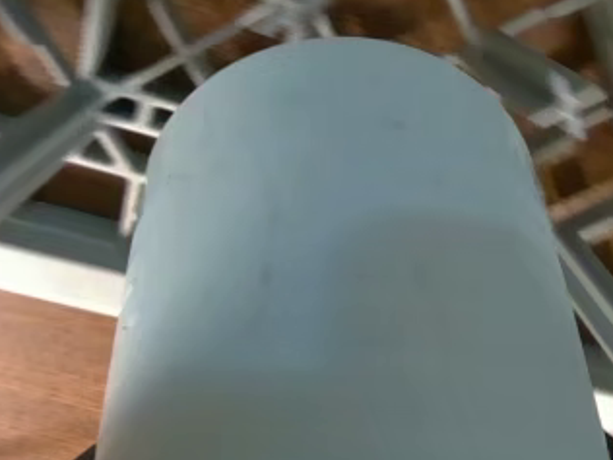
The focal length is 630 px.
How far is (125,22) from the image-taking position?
0.621ft

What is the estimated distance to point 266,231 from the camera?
7.0 cm

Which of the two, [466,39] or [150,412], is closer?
[150,412]

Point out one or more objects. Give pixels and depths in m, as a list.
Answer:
- light blue cup [350, 278]: 0.065 m

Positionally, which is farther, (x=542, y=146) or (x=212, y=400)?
(x=542, y=146)

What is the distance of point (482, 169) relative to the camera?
0.077 metres

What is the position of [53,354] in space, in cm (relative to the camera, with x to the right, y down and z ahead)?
(-9.9, 4.9, 25.6)

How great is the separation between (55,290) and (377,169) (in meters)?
0.163

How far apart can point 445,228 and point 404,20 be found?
0.132 metres

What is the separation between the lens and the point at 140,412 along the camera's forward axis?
0.067 meters

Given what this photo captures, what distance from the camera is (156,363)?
0.069 metres

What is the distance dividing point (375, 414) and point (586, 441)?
26 mm

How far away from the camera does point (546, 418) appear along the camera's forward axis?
0.208 ft

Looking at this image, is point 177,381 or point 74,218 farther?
point 74,218

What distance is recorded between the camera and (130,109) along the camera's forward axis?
0.197 metres

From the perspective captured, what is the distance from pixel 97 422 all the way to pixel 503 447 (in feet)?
0.800

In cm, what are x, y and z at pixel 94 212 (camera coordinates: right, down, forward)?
(-7.1, -0.6, 21.8)

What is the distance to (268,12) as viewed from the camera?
183 mm
